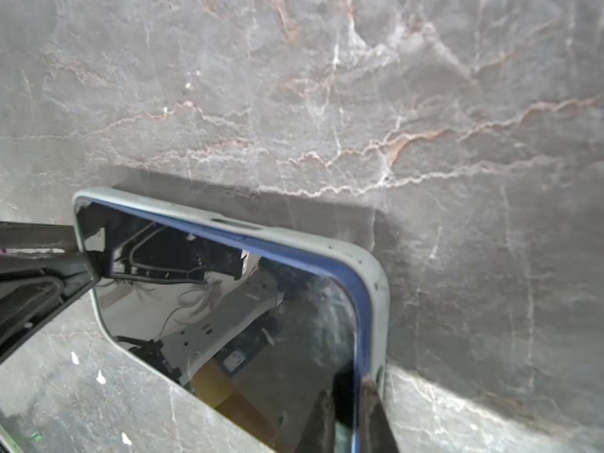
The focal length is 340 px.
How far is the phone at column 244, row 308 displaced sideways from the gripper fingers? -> Left by 31 mm
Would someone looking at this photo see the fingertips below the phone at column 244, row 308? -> Yes
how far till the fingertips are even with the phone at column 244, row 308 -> About 27 mm
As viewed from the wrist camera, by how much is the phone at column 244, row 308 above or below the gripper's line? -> Up by 11 mm
